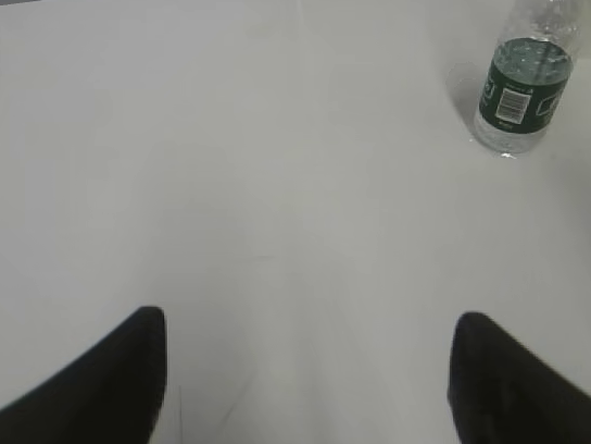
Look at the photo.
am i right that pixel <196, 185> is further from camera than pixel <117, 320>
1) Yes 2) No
1) Yes

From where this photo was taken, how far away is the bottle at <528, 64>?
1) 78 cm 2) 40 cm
2) 40 cm

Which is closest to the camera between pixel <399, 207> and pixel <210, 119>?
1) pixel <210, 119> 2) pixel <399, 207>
2) pixel <399, 207>

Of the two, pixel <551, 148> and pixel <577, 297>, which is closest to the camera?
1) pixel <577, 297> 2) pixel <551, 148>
1) pixel <577, 297>

